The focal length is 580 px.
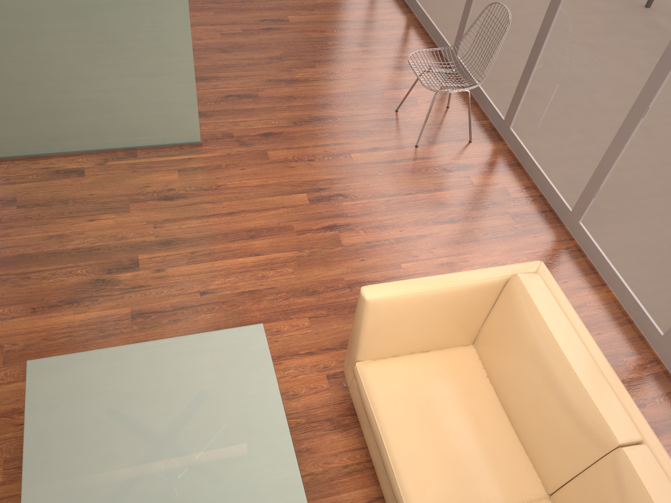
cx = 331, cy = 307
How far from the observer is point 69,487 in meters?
1.97

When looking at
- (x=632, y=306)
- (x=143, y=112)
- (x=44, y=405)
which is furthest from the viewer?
(x=143, y=112)

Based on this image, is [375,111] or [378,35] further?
[378,35]

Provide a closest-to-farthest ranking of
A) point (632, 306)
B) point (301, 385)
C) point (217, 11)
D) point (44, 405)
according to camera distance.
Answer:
point (44, 405) → point (301, 385) → point (632, 306) → point (217, 11)

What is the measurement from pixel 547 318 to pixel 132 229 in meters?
2.44

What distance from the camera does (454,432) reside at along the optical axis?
2410 millimetres

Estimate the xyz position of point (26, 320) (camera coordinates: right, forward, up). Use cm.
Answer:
(-159, 302, -7)

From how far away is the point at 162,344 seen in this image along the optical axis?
2362 millimetres

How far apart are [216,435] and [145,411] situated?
287mm

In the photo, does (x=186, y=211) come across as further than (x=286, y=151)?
No

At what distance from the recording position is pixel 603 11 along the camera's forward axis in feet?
10.9

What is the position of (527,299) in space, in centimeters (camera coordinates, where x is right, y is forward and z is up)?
(80, 237, 3)

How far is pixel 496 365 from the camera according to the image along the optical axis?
2538mm

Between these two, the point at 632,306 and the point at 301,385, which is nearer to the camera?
the point at 301,385

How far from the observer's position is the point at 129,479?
6.61 ft

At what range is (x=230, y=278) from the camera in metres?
3.34

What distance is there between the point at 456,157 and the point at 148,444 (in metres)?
3.13

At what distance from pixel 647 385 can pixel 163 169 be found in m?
3.23

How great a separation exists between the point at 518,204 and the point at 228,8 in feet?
10.7

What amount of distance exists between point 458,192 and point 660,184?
128 cm

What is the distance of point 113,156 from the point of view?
3.88 m

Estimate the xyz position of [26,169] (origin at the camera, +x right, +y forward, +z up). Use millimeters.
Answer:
(-1956, 3713, 884)

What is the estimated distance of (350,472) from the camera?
2700 mm
